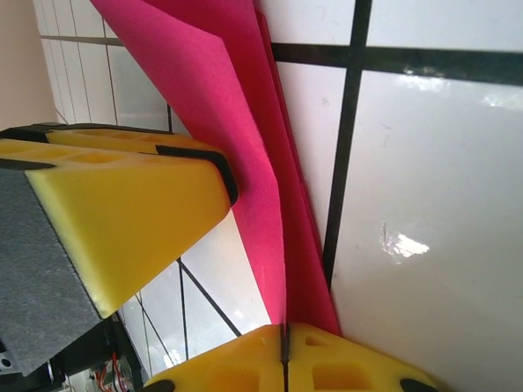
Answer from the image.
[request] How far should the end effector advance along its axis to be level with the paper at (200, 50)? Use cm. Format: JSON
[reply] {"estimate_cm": 2.7}
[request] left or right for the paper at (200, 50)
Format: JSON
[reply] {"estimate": "left"}
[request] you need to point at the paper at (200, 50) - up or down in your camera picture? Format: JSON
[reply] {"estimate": "up"}
